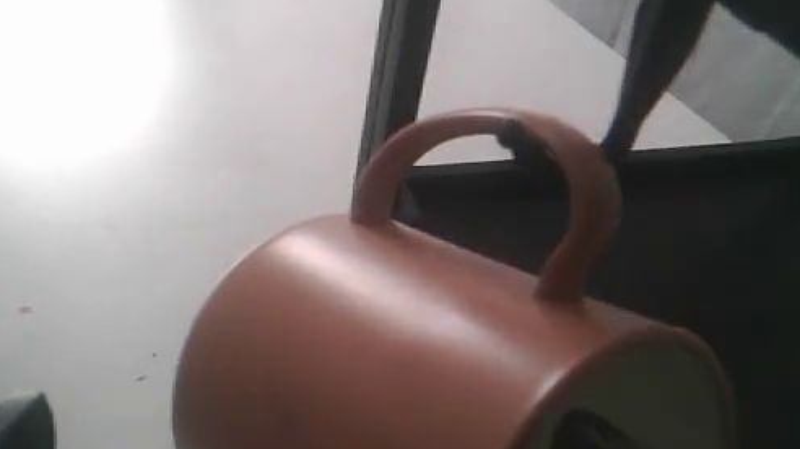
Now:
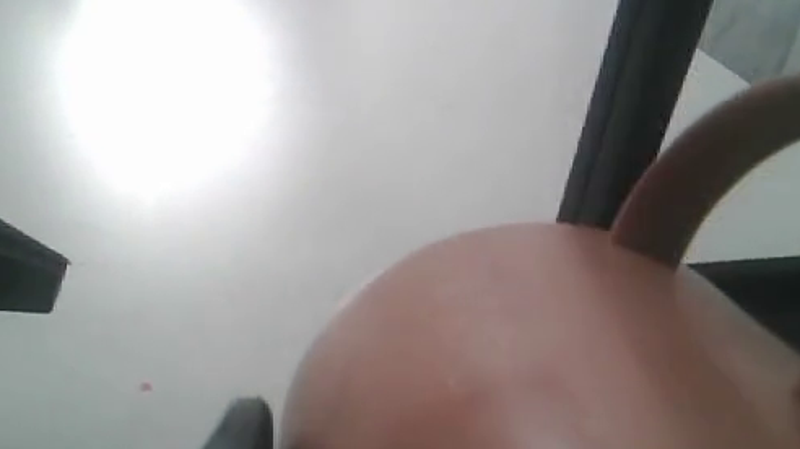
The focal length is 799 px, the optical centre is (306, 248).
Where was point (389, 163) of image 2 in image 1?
[262, 103]
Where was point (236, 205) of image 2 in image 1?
[113, 142]
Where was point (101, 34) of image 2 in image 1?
out of view
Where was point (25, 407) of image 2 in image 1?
out of view
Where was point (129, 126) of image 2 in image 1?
[3, 65]
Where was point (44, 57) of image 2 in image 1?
out of view
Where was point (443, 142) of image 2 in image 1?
[312, 84]
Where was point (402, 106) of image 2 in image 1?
[275, 50]
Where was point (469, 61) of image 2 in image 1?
[339, 9]
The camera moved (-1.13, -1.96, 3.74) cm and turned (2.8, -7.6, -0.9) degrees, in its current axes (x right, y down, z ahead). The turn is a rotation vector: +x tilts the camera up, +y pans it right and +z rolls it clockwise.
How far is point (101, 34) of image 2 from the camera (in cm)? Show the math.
Same point in image 1: out of view, so can't triangulate
Estimated depth ≈ 79.7 cm
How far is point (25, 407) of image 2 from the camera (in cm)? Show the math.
Same point in image 1: out of view, so can't triangulate
Estimated depth ≈ 42.9 cm
